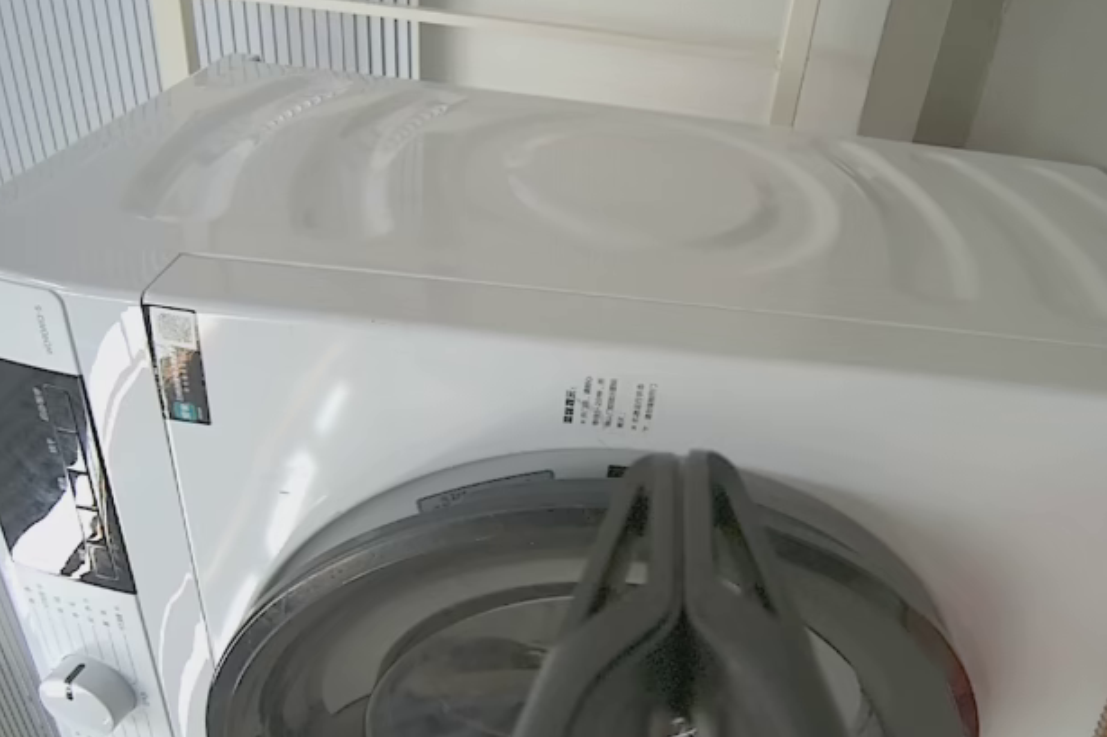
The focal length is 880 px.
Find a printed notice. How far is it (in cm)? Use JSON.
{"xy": [610, 402], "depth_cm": 49.3}
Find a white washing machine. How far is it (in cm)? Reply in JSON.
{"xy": [321, 325], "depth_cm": 46.6}
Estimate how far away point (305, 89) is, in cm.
82.2
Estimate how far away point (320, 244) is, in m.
0.533
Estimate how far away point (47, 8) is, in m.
1.390
